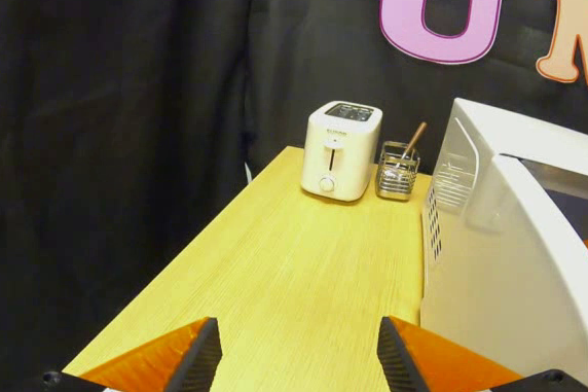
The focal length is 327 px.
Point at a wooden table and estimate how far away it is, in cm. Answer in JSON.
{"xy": [284, 297], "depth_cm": 37.5}
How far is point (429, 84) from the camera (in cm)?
69.3
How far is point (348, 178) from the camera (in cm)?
57.1
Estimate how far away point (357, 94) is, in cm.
76.1
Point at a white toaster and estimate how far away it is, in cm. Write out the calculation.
Position in the image: (340, 151)
Opposite edges: (304, 145), (373, 156)
Span in pixels = sqrt((373 - 304)**2 + (156 - 145)**2) = 70 px
True span ~ 12.3 cm
Depth = focal length * true span / span in pixels = 327 * 12.3 / 70 = 57.5 cm
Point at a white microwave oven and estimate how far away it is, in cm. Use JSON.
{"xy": [519, 235], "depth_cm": 18.4}
